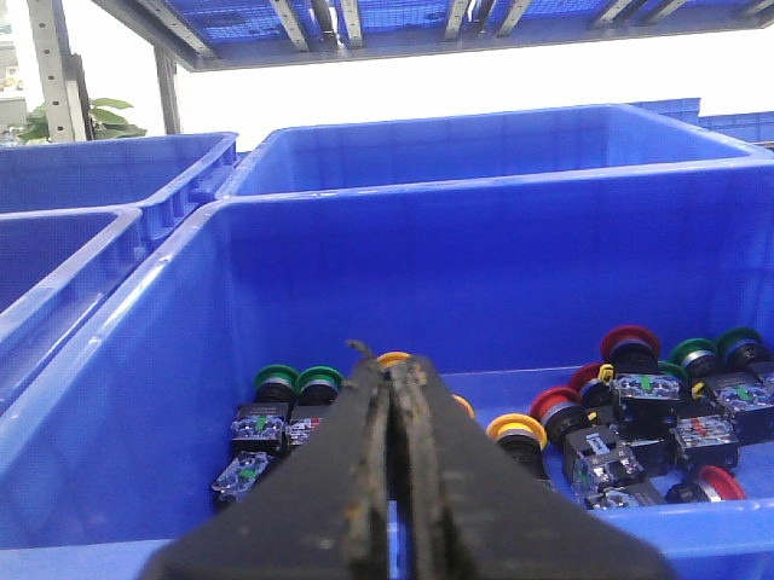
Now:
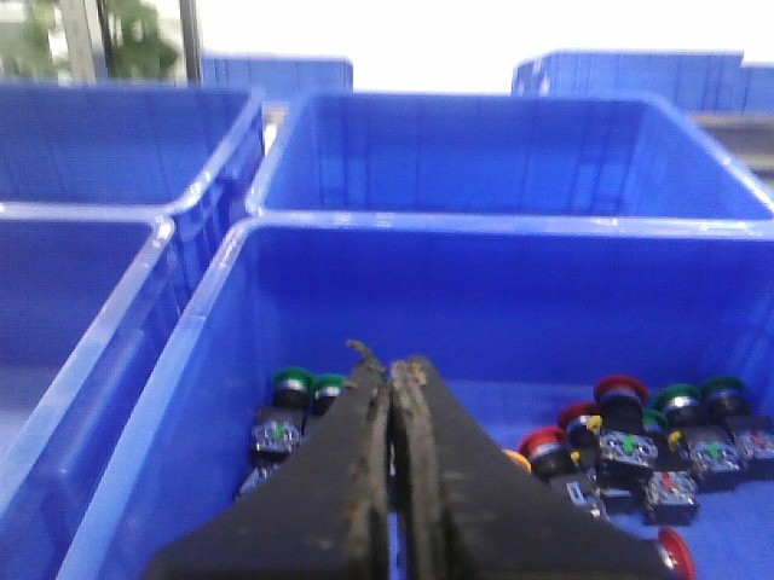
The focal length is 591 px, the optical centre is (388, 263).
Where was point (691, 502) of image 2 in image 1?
[729, 442]
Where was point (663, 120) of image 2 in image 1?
[628, 117]
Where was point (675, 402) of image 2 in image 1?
[692, 357]
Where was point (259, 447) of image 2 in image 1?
[239, 439]
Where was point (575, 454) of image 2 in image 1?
[591, 415]
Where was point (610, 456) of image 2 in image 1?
[628, 395]
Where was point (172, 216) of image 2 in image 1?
[138, 207]
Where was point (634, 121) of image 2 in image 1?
[602, 130]
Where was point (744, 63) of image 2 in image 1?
[702, 112]
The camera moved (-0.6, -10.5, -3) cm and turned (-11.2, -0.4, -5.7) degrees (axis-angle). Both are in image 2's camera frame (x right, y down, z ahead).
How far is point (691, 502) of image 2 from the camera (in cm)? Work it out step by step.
Match in image 1: (729, 442)
Lens distortion: small
With the camera's turn undone = (729, 442) rotated by (11.2, 0.4, 5.7) degrees = (706, 353)
Parallax in y = 353 - 502 = -149 px
Pixels from centre = 353 - 263 = 90 px
Depth = (focal length * move down - pixels from centre * move ahead) / parallax = (591 * (-10.5) - 90 * (-3)) / (-149) = (-6205.5 - (-270)) / (-149) = -5935.5 / (-149) = 39.8 cm
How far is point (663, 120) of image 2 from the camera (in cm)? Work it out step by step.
Match in image 1: (628, 117)
Lens distortion: small
With the camera's turn undone = (628, 117) rotated by (11.2, 0.4, 5.7) degrees = (669, 14)
Parallax in y = 14 - 120 = -106 px
Pixels from centre = 14 - 263 = -249 px
Depth = (focal length * move down - pixels from centre * move ahead) / parallax = (591 * (-10.5) - (-249) * (-3)) / (-106) = (-6205.5 - 747) / (-106) = -6952.5 / (-106) = 65.6 cm
